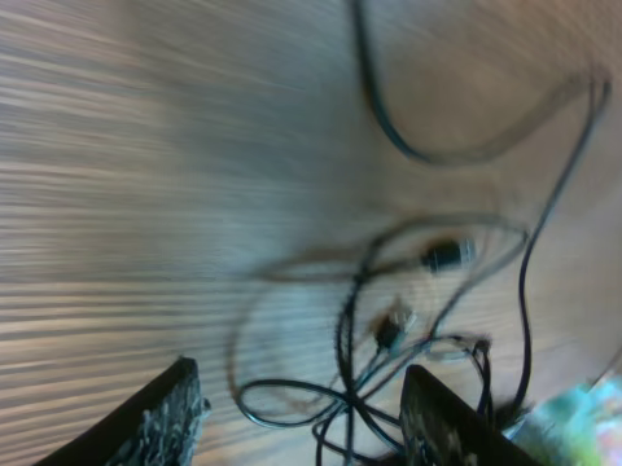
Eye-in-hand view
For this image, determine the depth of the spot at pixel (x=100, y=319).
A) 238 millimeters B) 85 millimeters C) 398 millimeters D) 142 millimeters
D
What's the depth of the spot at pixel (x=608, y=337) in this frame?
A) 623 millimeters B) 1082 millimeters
A
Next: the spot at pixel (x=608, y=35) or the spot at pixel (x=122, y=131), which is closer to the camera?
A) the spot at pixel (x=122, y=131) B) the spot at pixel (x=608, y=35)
A
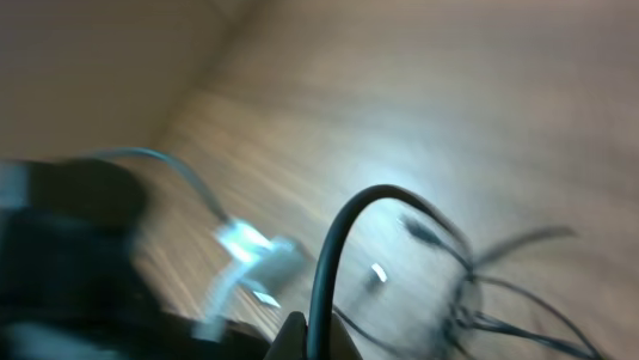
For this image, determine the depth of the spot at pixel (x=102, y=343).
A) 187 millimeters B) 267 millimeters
A
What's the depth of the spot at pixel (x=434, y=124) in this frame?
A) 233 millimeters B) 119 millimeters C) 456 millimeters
C
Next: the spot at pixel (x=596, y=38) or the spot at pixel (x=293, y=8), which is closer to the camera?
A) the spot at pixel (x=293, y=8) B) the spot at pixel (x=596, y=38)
B
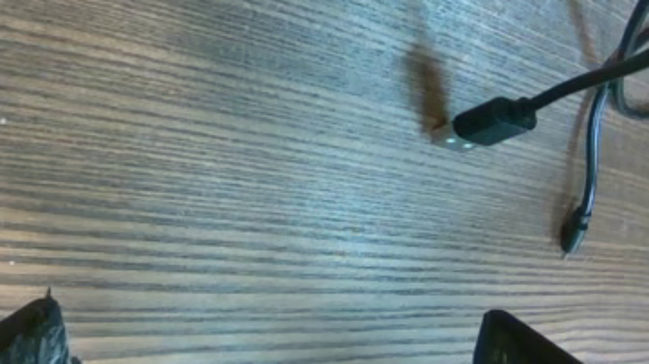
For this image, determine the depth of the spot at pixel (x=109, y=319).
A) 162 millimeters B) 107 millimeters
A
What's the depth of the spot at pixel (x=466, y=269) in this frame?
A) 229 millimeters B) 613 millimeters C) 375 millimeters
A
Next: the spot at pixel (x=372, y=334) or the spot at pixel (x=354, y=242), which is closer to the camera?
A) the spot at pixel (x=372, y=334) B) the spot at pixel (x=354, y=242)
B
